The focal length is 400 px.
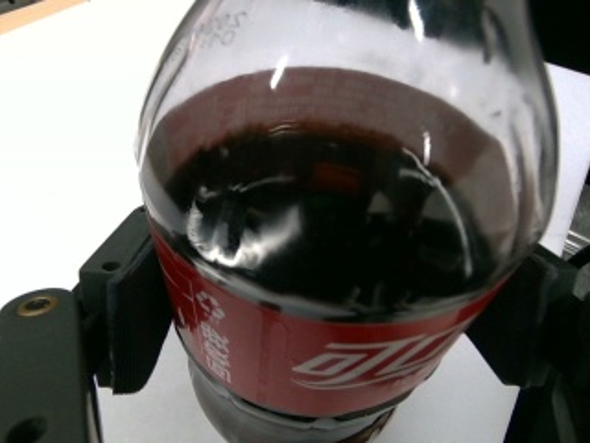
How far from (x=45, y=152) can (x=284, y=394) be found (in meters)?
0.276

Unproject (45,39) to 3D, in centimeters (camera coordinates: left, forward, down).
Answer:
(24.0, 37.1, -17.4)

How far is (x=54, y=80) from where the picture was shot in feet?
1.080

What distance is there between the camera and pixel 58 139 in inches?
11.14

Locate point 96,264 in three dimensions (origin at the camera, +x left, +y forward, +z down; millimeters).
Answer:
(39, 76, 8)

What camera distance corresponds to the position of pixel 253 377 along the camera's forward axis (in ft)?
0.242

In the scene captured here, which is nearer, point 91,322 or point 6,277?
point 91,322

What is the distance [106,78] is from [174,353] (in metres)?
0.259

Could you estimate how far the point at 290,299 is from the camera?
0.058 meters

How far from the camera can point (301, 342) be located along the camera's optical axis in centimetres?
6.3

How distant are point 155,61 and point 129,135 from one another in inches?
4.22

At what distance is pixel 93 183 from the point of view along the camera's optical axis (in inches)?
10.15

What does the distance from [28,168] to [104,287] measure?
0.242 m

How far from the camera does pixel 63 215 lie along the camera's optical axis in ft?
0.784

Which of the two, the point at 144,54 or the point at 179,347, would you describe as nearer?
the point at 179,347

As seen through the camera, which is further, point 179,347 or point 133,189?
point 133,189

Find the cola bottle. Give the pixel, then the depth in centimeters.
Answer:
(349, 213), 6.0 centimeters

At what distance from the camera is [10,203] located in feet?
0.791
